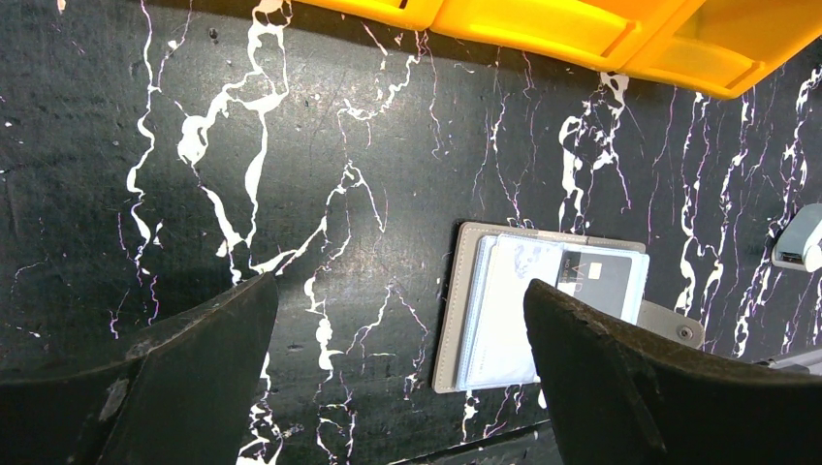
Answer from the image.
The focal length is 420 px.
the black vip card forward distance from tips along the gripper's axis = 7.8 cm
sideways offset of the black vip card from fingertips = right: 13.0 cm
